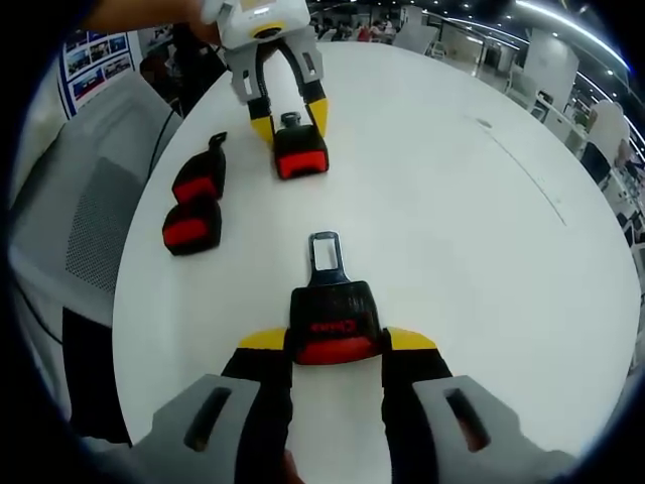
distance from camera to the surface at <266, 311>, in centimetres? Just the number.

13.8

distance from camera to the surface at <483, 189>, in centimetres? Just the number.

21.1

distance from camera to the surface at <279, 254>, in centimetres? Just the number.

16.3

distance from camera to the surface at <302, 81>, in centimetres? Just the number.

17.1

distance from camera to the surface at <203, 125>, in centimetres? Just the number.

30.7

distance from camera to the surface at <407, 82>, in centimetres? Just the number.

37.1

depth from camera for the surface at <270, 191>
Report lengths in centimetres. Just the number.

20.3

